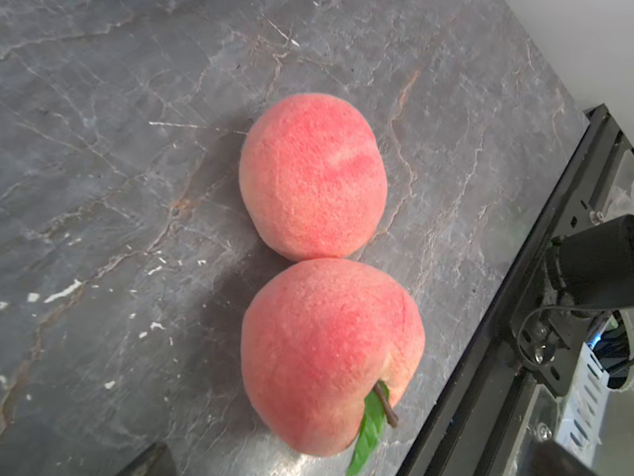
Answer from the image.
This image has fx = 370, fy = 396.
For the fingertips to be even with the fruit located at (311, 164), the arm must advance 3.8 inches.
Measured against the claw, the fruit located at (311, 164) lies left.
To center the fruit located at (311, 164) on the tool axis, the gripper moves 0.7 inches left and 1.7 inches up.
